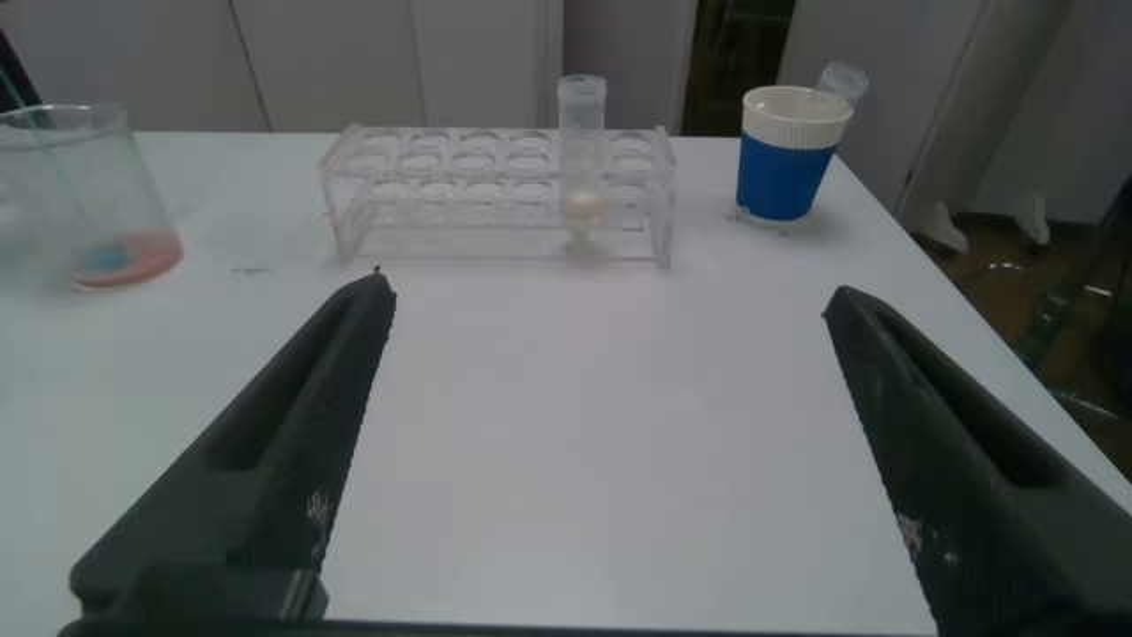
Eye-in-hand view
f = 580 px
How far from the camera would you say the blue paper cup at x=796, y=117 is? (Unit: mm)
436 millimetres.
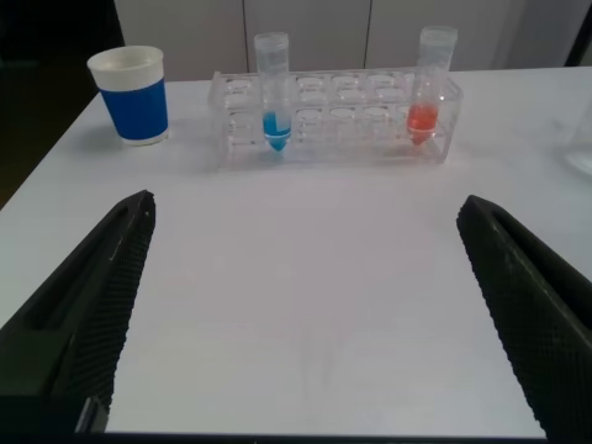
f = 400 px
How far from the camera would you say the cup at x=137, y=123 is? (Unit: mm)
444 millimetres.
